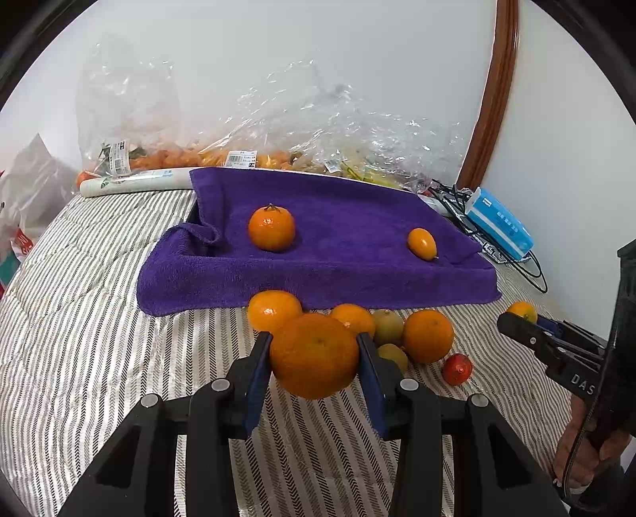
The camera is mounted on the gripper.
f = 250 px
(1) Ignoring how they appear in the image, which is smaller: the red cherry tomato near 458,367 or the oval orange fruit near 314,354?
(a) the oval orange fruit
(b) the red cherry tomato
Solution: b
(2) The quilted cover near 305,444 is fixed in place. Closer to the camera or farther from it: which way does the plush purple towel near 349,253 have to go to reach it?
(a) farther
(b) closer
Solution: b
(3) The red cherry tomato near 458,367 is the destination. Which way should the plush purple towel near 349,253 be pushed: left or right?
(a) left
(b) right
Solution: b
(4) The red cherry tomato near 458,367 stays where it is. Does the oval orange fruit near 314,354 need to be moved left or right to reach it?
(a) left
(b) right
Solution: b
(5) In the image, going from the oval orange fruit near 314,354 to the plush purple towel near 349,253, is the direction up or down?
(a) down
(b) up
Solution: b
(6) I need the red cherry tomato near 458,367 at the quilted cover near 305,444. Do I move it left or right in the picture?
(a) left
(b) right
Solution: a
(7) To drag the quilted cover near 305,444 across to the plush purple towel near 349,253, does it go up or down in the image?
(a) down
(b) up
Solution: b
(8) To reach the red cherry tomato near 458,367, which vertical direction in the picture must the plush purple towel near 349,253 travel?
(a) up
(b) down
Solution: b
